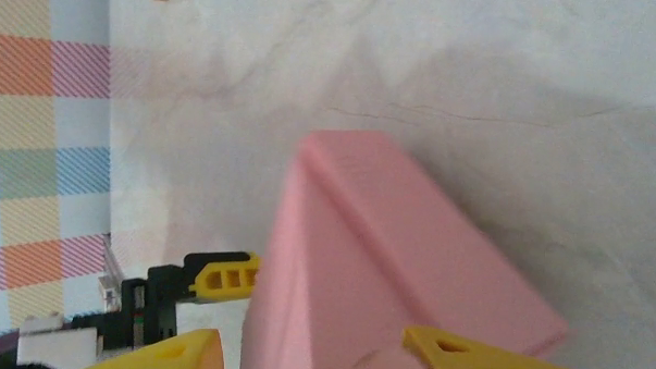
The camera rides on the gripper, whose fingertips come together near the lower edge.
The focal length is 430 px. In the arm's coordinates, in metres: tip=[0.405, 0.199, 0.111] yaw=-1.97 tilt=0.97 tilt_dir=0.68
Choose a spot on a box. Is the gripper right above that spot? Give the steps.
Box: at (395, 245)
Where the gripper would land: (415, 315)
Offset right in the image ~ -0.012 m
Offset up in the image ~ 0.016 m
Image right, in the arm's axes = (cos(yaw), sin(yaw)) = (cos(-1.97), sin(-1.97)) = (-0.389, -0.921)
Image up, in the arm's axes = (-sin(yaw), cos(yaw)) = (0.921, -0.389)
Move = offset right * image right + offset up * image up = -0.012 * (-0.389, -0.921) + 0.016 * (0.921, -0.389) = (0.019, 0.005) m
Goal = tip + move = (0.405, 0.199) + (0.019, 0.005) = (0.424, 0.204) m
Length of the move = sqrt(0.019**2 + 0.005**2) = 0.01965 m
Lined up (within 0.02 m)? 0.01965 < 0.02, so yes
